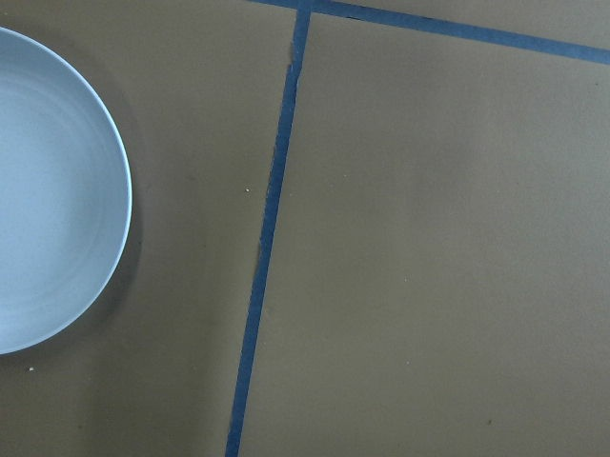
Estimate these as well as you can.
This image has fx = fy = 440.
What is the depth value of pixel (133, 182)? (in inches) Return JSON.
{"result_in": 12.9}
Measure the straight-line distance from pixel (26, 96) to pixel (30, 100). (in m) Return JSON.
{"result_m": 0.004}
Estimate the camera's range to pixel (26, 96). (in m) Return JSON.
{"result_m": 0.316}
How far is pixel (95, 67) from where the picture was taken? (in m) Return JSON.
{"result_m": 0.321}
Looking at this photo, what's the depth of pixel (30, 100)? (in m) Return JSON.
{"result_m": 0.316}
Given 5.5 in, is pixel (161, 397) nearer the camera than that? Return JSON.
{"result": false}
